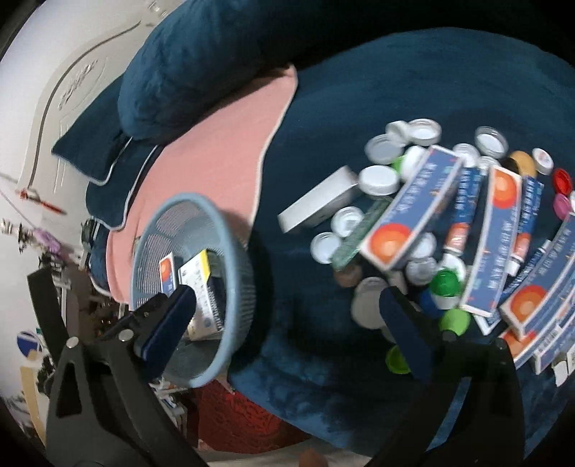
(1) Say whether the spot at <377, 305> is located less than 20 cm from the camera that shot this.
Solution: Yep.
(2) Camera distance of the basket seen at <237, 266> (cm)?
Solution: 19.8 cm.
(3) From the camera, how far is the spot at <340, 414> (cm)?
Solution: 16.3 cm.
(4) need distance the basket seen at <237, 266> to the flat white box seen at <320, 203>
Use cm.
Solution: 10.0 cm.
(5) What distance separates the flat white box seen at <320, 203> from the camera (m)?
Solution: 0.216 m.
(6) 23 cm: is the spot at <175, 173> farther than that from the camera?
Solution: Yep.
